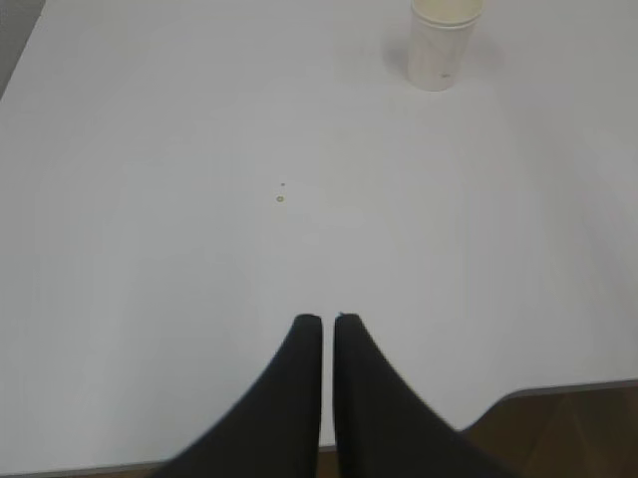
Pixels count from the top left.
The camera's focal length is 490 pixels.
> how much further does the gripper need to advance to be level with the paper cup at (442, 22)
41 centimeters
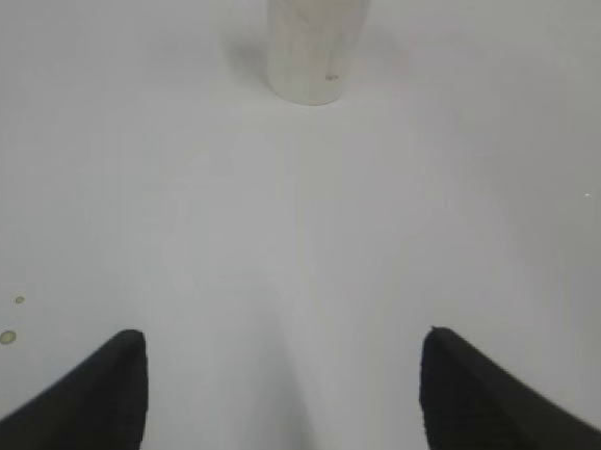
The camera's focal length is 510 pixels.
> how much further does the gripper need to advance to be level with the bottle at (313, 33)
22 centimeters
